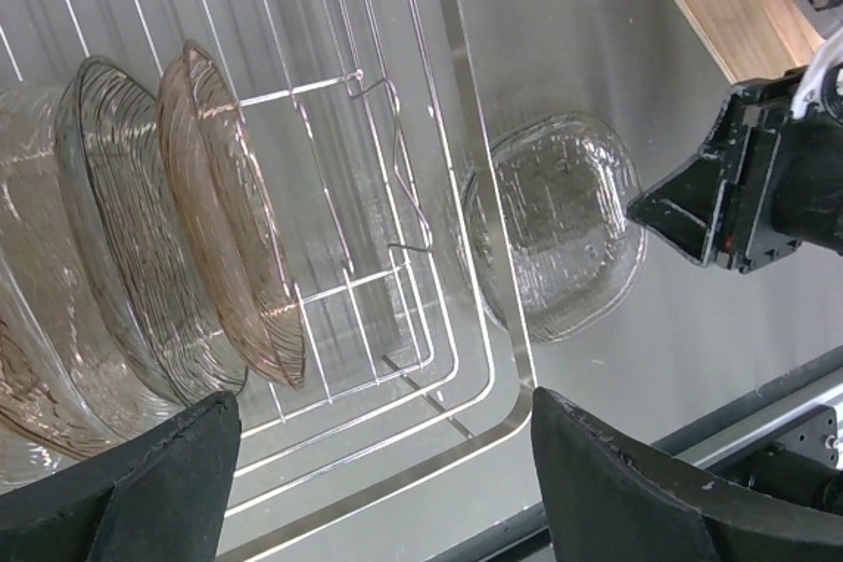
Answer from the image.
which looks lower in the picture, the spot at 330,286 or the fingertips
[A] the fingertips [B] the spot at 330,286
A
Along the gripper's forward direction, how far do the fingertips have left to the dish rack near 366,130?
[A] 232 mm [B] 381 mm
A
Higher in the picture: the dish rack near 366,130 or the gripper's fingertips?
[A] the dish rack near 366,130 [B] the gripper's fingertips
A
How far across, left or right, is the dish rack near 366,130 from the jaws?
left: 11 mm
